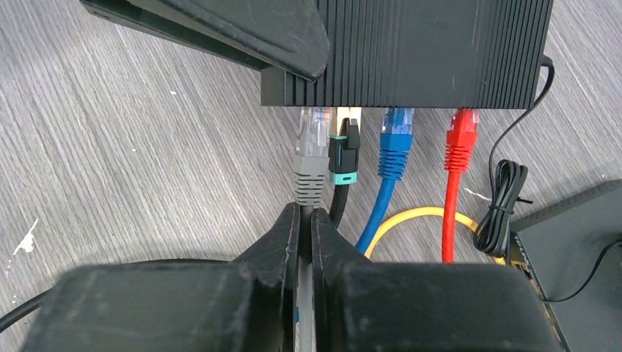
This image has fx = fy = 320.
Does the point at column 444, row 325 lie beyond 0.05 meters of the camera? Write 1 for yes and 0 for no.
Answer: 0
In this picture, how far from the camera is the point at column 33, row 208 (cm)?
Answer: 19.5 centimeters.
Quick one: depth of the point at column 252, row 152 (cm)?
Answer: 21.0 centimeters.
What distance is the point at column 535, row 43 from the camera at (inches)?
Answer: 5.6 inches.
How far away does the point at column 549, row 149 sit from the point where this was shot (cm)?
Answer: 22.7 centimeters.
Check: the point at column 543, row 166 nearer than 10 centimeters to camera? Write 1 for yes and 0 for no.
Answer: 0
